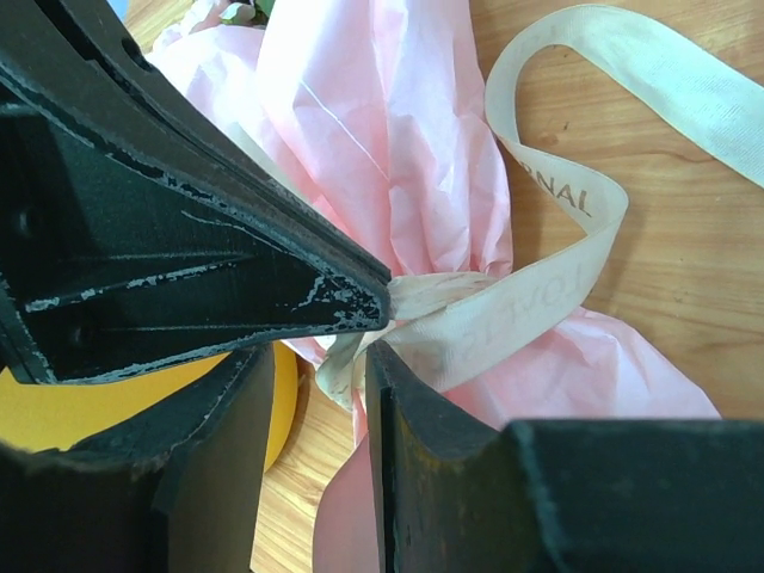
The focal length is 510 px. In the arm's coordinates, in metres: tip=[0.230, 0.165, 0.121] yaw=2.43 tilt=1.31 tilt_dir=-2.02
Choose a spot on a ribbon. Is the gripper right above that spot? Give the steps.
Ribbon: pixel (554, 287)
Spot straight below the gripper: (318, 345)
Gap right in the image ≈ 0.049 m
Gap up in the image ≈ 0.020 m
Image right, in the arm's axes = (cos(yaw), sin(yaw)) = (cos(2.43), sin(2.43)) = (-0.757, 0.653)
Image up, in the arm's axes = (-sin(yaw), cos(yaw)) = (-0.653, -0.757)
Move = gap right × image right + gap up × image up = 0.049 × (-0.757, 0.653) + 0.020 × (-0.653, -0.757) = (-0.050, 0.017) m
Goal = tip + move = (0.230, 0.165) + (-0.050, 0.017) = (0.180, 0.182) m
Distance to move = √((-0.050)² + 0.017²) = 0.053 m
Lined up (within 0.02 m)? 0.053 ≥ 0.02, so no
